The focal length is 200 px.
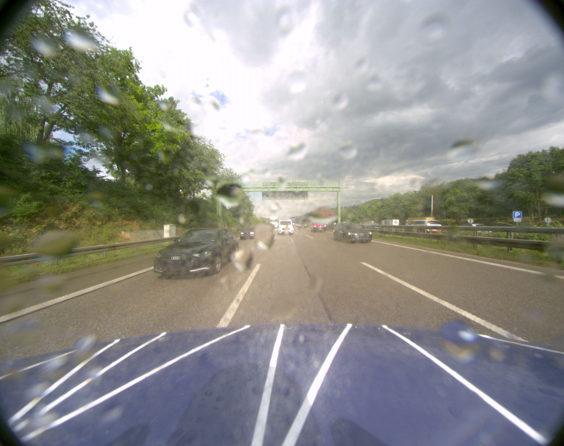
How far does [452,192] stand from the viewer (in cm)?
6657

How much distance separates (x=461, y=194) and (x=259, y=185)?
5700 cm

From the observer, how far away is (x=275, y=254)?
33.9 ft

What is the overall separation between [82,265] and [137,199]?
12605 millimetres

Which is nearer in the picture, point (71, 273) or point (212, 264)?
point (212, 264)

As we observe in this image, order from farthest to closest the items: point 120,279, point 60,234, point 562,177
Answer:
point 562,177
point 60,234
point 120,279

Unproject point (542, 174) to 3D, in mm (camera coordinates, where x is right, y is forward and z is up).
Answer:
(55676, 42503, 10827)

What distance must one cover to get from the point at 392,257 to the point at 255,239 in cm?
1429

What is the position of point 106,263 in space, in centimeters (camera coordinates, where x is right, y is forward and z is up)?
(-794, 888, -171)

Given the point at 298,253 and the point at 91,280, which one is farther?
the point at 298,253

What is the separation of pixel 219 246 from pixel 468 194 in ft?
235

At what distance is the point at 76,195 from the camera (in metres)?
14.0

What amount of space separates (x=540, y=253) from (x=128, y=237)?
21.4 m

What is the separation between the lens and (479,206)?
2036 inches

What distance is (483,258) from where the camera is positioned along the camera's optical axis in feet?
24.8

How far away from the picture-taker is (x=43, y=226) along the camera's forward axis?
10.6 meters

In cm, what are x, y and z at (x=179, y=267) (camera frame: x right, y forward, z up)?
(-284, 542, -114)

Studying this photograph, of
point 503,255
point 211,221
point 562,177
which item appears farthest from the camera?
point 562,177

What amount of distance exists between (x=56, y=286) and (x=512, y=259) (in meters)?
14.7

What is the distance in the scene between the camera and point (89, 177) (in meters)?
15.4

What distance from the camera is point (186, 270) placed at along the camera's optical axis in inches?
212

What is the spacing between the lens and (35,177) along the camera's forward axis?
1180cm

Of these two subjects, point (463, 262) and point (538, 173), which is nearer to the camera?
point (463, 262)
